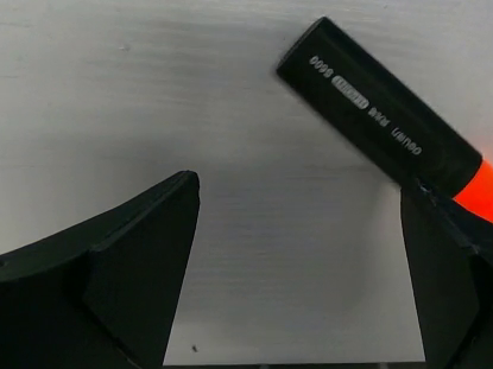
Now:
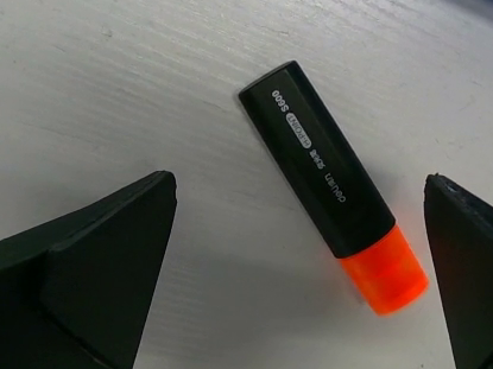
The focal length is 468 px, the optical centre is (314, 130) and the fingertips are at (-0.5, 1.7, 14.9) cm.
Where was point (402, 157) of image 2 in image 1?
[474, 84]
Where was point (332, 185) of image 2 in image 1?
[402, 140]
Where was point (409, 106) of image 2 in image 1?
[468, 26]
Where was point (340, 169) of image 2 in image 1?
[408, 120]
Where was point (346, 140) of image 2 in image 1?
[407, 88]
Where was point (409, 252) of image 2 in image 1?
out of view
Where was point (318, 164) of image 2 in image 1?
[382, 121]
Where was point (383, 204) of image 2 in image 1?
[464, 144]
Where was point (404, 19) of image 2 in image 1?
out of view
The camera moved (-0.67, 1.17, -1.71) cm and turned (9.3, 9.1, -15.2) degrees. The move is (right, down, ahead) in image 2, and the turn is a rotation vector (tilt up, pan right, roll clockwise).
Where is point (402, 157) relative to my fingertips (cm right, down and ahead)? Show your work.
Same point in image 1: (474, 84)
Lens distortion: small
Without the rotation = (474, 84) rotated by (-9.3, -9.1, 15.2) degrees = (392, 192)
Parallax in y = 192 - 157 = 35 px
Pixels from centre = 192 - 130 = 62 px
Depth = (focal length * move down - pixels from centre * move ahead) / parallax = (468 * 1.17 - 62 * (-1.71)) / 35 = (547.56 - (-106.02)) / 35 = 653.58 / 35 = 18.7 cm
Right of the camera = (x - centre x) * depth / focal length = (402 - 314) * 18.7 / 468 = 3.5 cm
Down from the camera = (y - centre y) * depth / focal length = (157 - 130) * 18.7 / 468 = 1.1 cm
From the fingertips = (right, down, depth) - fingertips = (3.5, 1.1, 18.7) - (-0.5, 1.7, 14.9) = (4.0, -0.6, 3.8) cm
If I closed now, would that point be between the fingertips? no
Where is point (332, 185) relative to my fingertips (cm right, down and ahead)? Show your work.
Same point in image 1: (402, 140)
Lens distortion: small
Without the rotation = (402, 140) rotated by (-9.3, -9.1, 15.2) degrees = (313, 229)
Parallax in y = 229 - 185 = 44 px
Pixels from centre = 229 - 130 = 99 px
Depth = (focal length * move down - pixels from centre * move ahead) / parallax = (468 * 1.17 - 99 * (-1.71)) / 44 = (547.56 - (-169.29)) / 44 = 716.85 / 44 = 16.3 cm
Right of the camera = (x - centre x) * depth / focal length = (332 - 314) * 16.3 / 468 = 0.6 cm
Down from the camera = (y - centre y) * depth / focal length = (185 - 130) * 16.3 / 468 = 1.9 cm
From the fingertips = (right, down, depth) - fingertips = (0.6, 1.9, 16.3) - (-0.5, 1.7, 14.9) = (1.1, 0.2, 1.4) cm
If I closed now, would that point be between the fingertips? maybe
